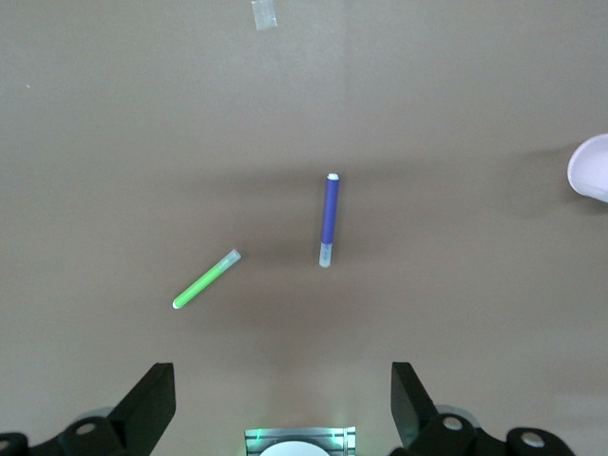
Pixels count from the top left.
In gripper-forward terms, how far away is the purple pen near <332, 182> from the tips, in mm? Leave out the unit.
323
Is the purple pen near <332, 182> to the gripper's left or to its right?
right
Compared with the jaws, is the green pen near <233, 256> on the left or the right?
left
Distance from the jaw tips to the green pen near <233, 256> along the approach axis, in mm? Leave out the unit.
358
How far up or down in the gripper frame must the TCP shift to be aligned with the purple pen near <332, 182>, in mm? Leave out the unit. Positive means down.
-98
